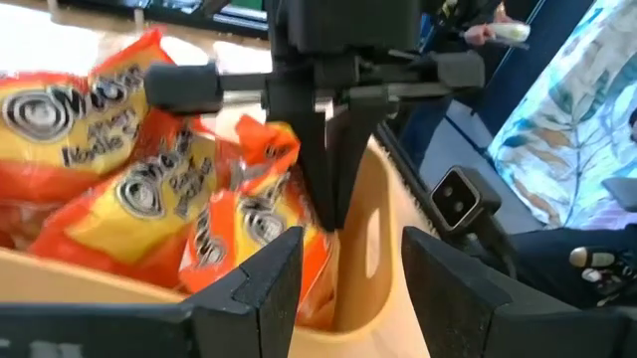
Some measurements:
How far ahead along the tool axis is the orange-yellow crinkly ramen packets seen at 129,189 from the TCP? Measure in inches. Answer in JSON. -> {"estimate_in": 1.2}
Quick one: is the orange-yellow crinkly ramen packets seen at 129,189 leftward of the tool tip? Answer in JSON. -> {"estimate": true}
